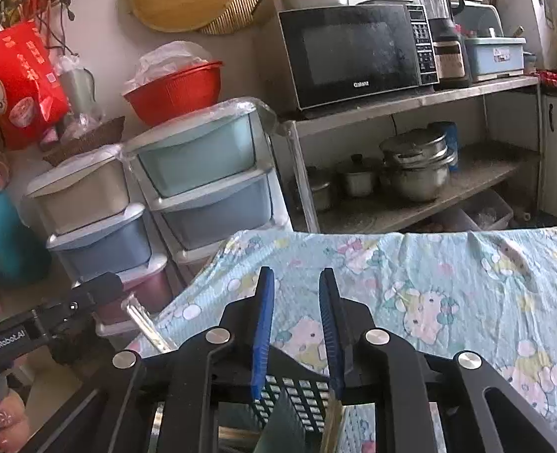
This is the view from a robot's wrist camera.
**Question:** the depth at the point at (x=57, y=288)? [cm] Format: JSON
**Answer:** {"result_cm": 99.7}

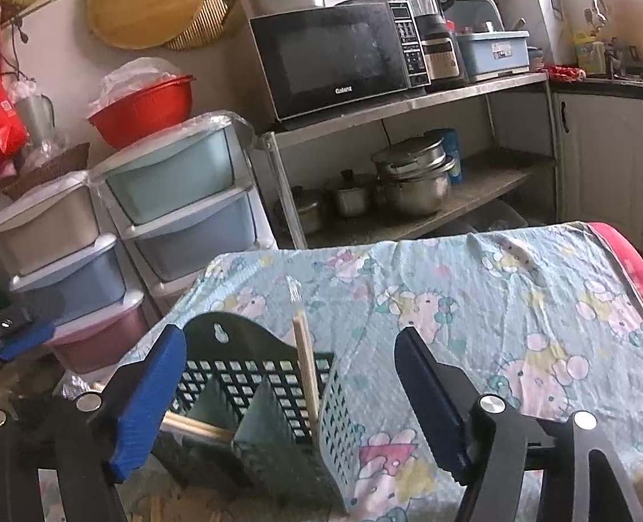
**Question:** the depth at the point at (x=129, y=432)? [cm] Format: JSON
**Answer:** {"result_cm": 6.6}

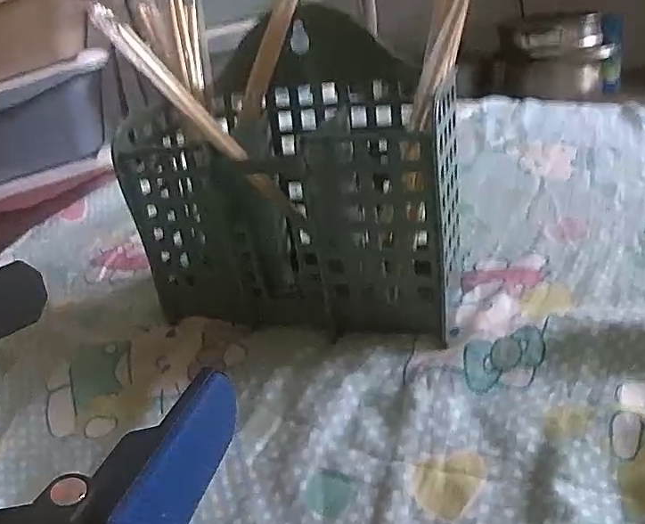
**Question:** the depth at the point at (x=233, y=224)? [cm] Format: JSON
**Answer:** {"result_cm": 27.4}

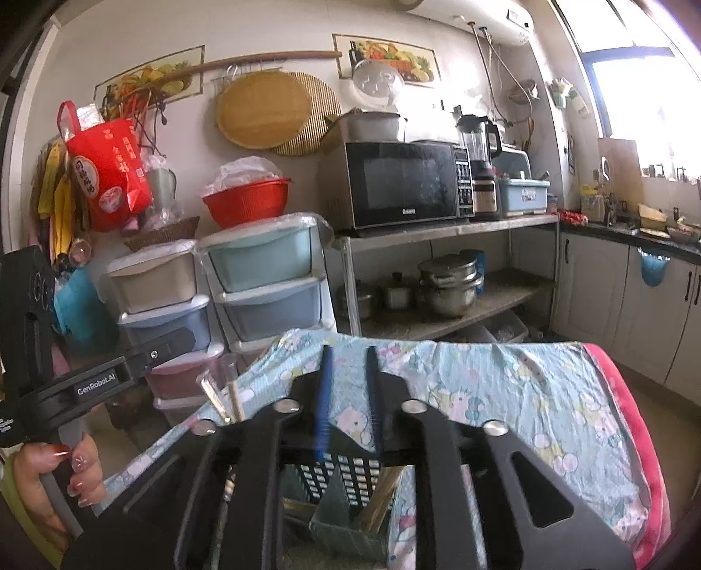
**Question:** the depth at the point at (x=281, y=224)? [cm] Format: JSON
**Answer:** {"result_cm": 66.5}

